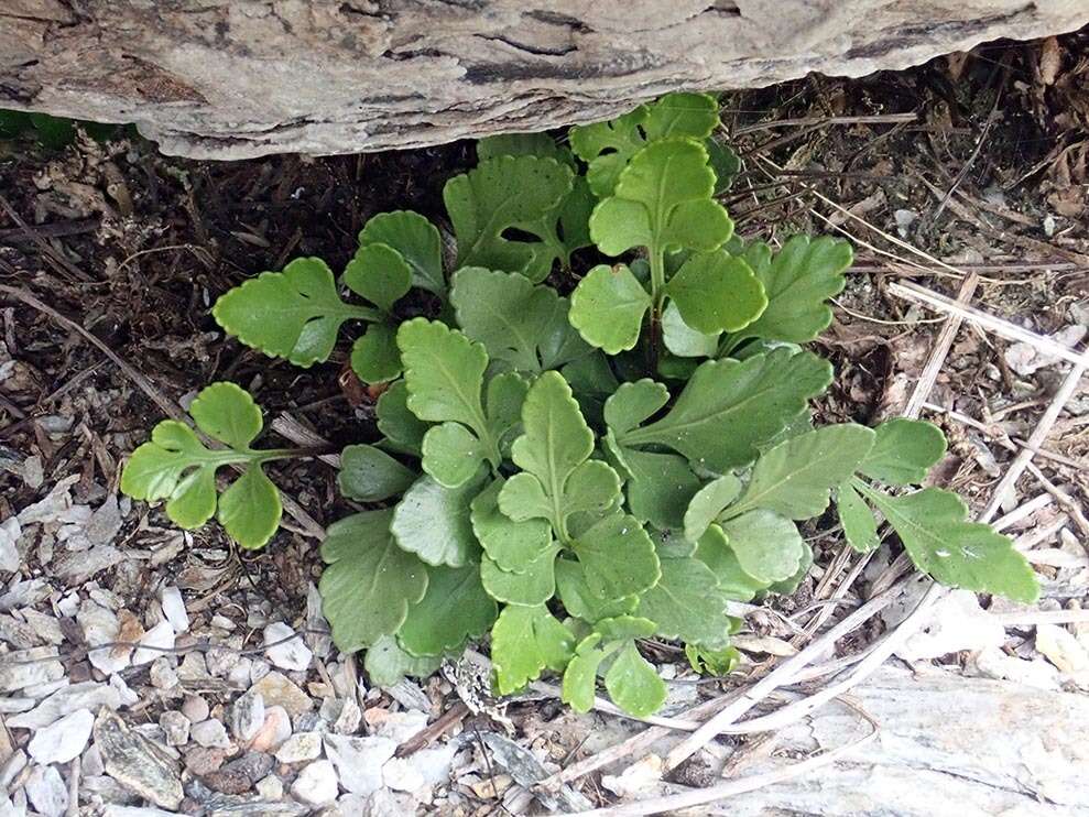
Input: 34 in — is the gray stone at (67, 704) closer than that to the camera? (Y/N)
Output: Y
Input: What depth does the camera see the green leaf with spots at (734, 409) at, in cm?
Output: 35.4 cm
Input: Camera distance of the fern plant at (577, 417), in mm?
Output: 334 mm
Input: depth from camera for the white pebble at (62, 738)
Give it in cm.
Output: 35.8 cm
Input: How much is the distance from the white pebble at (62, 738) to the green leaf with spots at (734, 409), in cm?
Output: 17.8 cm
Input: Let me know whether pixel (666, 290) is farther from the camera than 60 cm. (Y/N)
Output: N
